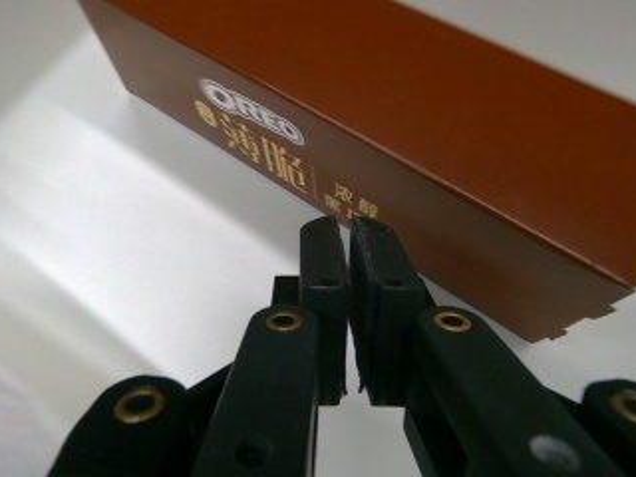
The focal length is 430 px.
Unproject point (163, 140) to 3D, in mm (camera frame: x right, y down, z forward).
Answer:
(-64, -41, 178)

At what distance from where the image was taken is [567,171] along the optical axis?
103 millimetres

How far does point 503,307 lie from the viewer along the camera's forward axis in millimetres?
130

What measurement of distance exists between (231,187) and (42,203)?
76mm

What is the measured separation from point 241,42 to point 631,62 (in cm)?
15.3

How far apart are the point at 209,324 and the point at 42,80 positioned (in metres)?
0.143

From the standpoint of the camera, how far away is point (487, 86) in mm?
114

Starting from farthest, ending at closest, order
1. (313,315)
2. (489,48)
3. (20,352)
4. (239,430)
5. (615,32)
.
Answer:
(615,32)
(20,352)
(489,48)
(313,315)
(239,430)

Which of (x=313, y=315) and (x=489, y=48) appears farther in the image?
(x=489, y=48)

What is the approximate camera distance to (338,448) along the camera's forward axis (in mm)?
129

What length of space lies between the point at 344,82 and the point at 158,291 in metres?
0.094

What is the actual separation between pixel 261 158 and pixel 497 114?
0.080 metres

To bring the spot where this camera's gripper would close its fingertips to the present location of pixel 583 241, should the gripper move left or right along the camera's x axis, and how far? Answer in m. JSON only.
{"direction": "right", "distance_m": 0.052}

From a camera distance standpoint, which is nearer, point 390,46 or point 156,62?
point 390,46

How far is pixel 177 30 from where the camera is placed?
0.129m

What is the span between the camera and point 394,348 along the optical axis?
0.079 m

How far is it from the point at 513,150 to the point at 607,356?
7.9cm

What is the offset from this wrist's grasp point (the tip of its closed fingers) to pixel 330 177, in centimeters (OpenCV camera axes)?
(-0.2, -2.5, 2.2)

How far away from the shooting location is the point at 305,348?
65mm

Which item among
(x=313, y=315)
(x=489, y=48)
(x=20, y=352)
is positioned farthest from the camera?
(x=20, y=352)

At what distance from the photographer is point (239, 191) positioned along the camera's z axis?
0.545 ft

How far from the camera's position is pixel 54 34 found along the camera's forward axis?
20.5 centimetres

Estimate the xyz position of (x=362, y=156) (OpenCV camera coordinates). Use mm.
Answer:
(12, -22, 115)

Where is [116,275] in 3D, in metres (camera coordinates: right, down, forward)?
(-0.073, 0.013, 0.154)

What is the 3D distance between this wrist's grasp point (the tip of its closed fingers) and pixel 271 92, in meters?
0.051

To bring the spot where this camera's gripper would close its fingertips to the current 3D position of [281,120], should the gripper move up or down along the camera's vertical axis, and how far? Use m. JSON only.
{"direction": "up", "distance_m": 0.041}
